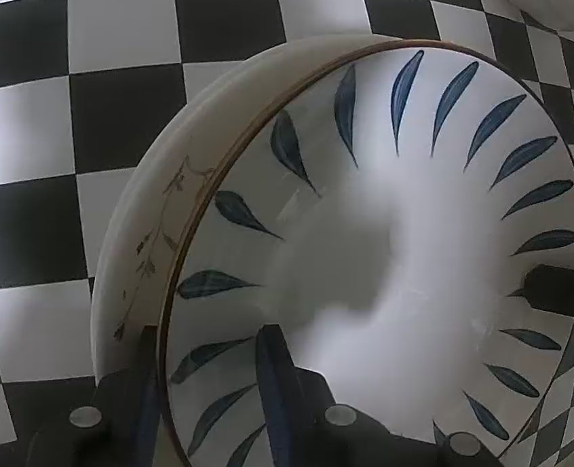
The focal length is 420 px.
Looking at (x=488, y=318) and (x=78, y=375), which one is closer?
(x=78, y=375)

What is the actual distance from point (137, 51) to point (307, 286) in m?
0.108

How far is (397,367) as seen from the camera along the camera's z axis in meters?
0.160

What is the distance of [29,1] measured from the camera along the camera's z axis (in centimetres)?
12.4

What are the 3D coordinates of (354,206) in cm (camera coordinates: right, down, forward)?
(2.4, -0.9, 14.4)

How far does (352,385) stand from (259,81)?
0.372ft

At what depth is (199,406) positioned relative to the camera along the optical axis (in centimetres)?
11.3

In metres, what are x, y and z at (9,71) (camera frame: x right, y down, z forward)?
(-0.103, -0.063, 0.124)

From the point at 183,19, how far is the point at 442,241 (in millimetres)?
135

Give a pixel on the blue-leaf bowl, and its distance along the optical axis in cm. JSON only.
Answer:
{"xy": [376, 256], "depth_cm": 15.1}

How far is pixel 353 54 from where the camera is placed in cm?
11.4

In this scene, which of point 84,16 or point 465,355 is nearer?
point 84,16

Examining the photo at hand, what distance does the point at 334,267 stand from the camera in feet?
0.474

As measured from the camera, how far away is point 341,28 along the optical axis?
17.0cm

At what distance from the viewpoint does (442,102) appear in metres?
0.134

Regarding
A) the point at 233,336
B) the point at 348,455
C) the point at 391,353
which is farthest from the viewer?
the point at 391,353

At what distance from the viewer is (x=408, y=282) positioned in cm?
15.9

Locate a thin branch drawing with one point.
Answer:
(146,266)
